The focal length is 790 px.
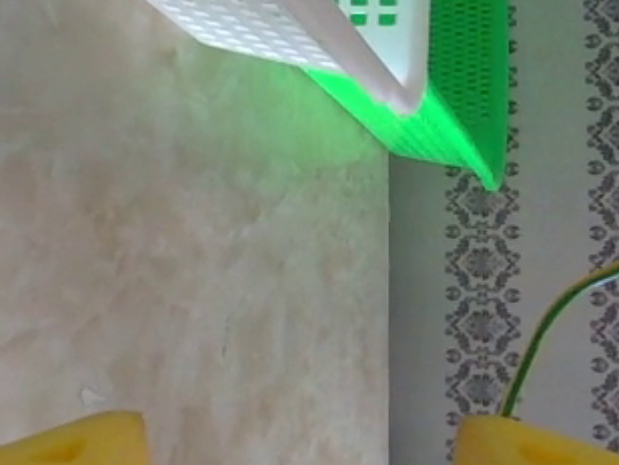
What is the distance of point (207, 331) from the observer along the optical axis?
395 mm

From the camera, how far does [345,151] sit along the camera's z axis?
598 millimetres

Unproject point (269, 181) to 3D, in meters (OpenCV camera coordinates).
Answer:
(-0.024, -0.031, 0.466)

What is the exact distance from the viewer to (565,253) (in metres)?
0.74

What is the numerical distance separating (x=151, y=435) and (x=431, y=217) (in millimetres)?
483

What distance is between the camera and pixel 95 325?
0.31 meters

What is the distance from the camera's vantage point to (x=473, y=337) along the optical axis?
766 millimetres

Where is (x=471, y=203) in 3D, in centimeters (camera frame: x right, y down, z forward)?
(15.7, -2.9, 76.8)

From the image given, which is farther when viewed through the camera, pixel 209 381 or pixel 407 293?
pixel 407 293

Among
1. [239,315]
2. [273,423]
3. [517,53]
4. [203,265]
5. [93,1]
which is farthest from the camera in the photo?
[517,53]

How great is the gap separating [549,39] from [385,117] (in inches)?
11.46

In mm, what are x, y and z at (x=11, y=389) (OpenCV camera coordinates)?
(-100, 52, 267)

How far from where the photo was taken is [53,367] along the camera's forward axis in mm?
287

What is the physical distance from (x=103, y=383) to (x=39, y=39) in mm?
135

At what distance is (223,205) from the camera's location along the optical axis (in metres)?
0.41

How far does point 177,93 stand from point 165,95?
11 mm

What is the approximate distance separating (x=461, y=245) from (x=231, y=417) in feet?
1.33

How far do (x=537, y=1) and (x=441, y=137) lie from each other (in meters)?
0.29

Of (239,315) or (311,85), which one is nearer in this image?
(239,315)

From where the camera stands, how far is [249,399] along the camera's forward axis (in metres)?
0.44

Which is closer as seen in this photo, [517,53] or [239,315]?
[239,315]

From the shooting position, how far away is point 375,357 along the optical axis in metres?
0.68

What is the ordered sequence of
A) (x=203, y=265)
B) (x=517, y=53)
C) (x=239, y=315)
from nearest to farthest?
(x=203, y=265)
(x=239, y=315)
(x=517, y=53)
